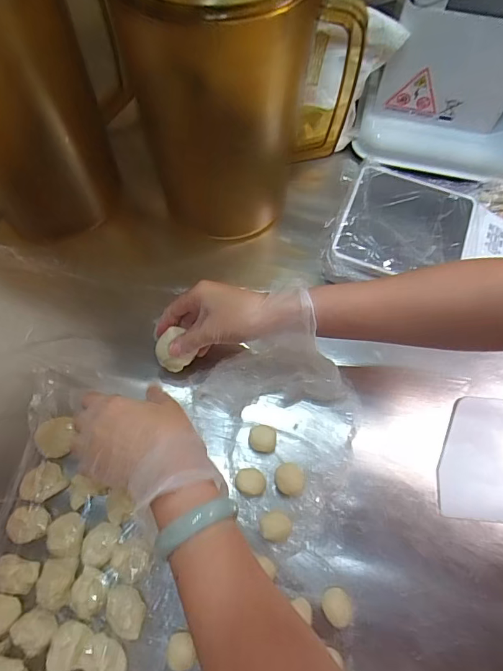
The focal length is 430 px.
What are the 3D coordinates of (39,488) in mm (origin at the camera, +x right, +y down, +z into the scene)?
(-206, 148, 419)

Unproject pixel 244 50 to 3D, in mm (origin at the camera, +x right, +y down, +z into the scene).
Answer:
(-5, -219, 331)

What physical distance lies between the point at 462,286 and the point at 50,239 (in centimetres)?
49.5

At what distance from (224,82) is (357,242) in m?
0.224

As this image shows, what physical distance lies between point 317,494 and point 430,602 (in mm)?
141

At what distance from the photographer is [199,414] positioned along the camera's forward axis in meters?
0.461

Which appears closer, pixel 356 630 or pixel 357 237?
pixel 356 630

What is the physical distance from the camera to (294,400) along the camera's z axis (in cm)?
48.0

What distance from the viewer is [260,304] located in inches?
15.30

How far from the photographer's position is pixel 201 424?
1.506 feet

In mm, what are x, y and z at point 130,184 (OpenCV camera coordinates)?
(-201, -251, 717)

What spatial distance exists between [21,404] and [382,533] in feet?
1.339

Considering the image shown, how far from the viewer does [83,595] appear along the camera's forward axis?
0.378m

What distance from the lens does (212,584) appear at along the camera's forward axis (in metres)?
0.254

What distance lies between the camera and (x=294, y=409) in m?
0.475

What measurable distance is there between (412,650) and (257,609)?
0.243m

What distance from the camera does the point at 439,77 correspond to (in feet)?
1.744

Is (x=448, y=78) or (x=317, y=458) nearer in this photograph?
(x=317, y=458)

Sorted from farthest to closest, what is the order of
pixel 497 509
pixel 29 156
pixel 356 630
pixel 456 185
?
1. pixel 456 185
2. pixel 29 156
3. pixel 497 509
4. pixel 356 630

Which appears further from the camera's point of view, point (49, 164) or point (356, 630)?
point (49, 164)

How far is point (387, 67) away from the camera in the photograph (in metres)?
0.530

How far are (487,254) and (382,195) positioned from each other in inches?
5.94

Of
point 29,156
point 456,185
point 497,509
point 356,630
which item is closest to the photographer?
point 356,630
